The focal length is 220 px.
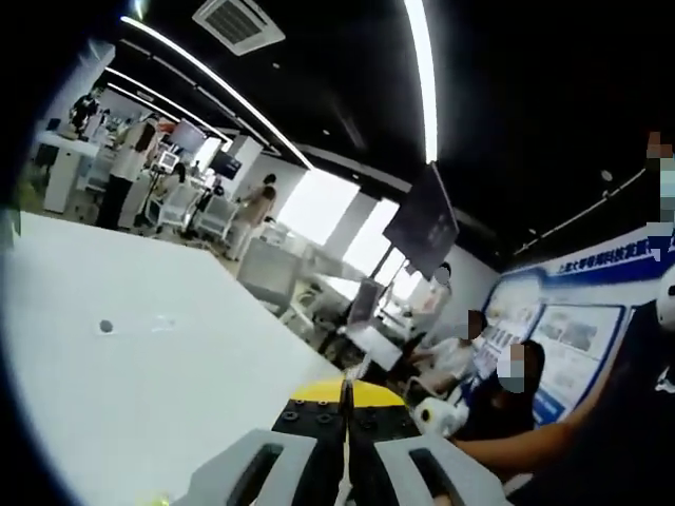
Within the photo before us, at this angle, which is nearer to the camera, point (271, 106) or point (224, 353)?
point (224, 353)

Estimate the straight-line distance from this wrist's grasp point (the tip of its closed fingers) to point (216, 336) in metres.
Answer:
0.581

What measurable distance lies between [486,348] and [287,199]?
523.9 cm

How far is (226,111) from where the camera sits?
3.507 meters

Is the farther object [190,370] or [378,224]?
[378,224]

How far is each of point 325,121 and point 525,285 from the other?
4076 millimetres

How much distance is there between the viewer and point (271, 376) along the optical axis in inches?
21.52

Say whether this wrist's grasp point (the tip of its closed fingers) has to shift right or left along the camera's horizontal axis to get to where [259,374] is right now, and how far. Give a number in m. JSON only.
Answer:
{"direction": "left", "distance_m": 0.238}

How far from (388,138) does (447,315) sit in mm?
3309

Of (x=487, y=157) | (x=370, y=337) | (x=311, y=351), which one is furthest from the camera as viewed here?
(x=487, y=157)

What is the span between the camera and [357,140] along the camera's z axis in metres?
3.219

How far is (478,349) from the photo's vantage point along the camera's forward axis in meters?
2.789

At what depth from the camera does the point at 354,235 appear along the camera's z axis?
190.85 inches

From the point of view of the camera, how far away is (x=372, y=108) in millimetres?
2326

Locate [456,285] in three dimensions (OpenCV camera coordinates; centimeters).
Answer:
(210.8, 23.6, 405.5)

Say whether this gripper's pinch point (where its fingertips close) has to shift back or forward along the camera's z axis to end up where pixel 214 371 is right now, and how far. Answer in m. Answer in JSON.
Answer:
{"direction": "forward", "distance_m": 0.301}

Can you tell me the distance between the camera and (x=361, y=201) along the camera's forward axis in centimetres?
491.0

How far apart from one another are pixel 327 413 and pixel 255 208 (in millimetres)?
3566

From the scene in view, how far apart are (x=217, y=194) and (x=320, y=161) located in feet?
10.040

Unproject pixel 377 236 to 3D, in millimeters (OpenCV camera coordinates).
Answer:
(599, -784, 4742)

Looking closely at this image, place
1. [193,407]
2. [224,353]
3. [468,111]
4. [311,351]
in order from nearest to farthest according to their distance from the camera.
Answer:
[193,407]
[224,353]
[311,351]
[468,111]

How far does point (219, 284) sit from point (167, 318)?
403mm

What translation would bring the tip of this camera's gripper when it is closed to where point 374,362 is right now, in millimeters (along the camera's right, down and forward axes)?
(102, 293, 690)

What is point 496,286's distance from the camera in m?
3.796

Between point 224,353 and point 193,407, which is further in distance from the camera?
point 224,353

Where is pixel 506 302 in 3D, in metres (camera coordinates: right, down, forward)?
(2.456, 0.449, 2.838)

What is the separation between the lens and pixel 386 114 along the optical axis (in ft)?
7.681
